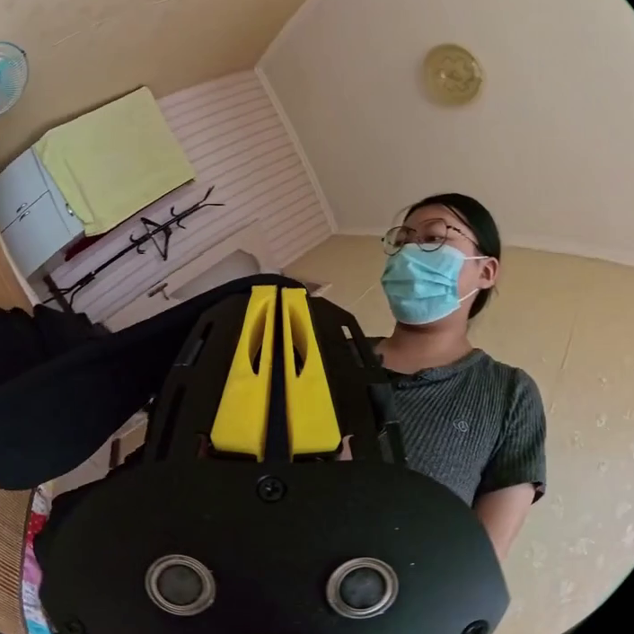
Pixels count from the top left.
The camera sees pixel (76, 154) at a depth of 105.3 cm.
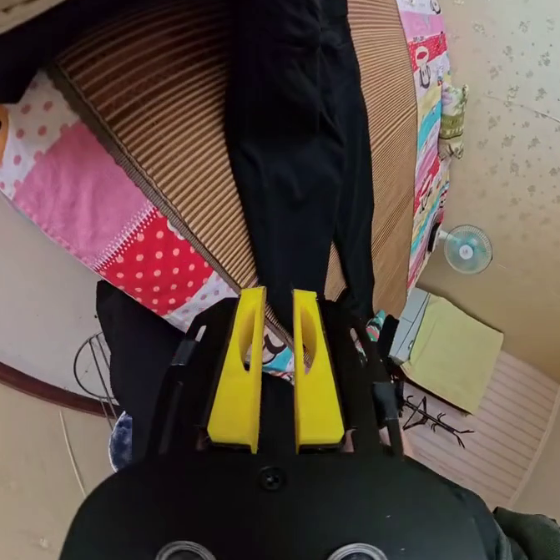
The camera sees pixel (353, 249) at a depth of 59.5 cm.
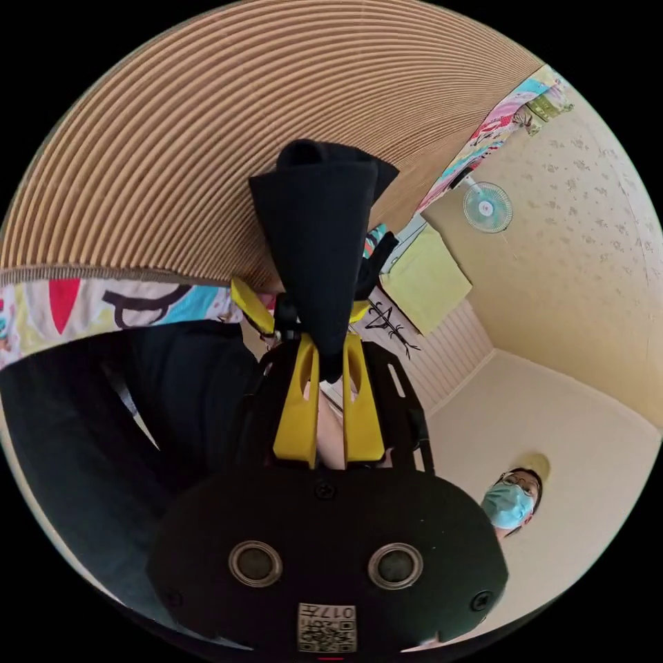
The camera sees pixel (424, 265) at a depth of 206.0 cm.
